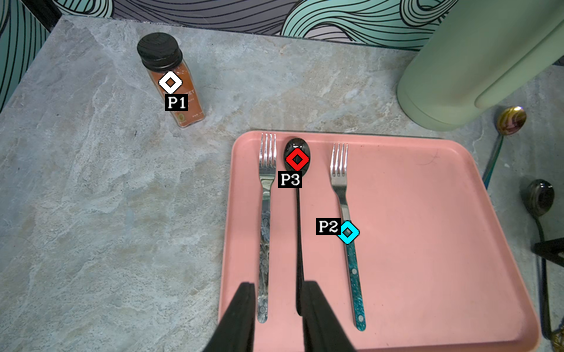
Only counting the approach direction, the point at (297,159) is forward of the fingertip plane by 197 millimeters.
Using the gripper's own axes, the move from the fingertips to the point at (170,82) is 128 millimeters left, 76 millimeters up and 194 millimeters forward.
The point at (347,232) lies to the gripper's right.
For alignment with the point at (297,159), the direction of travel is right.
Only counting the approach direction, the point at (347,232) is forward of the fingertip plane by 136 millimeters.
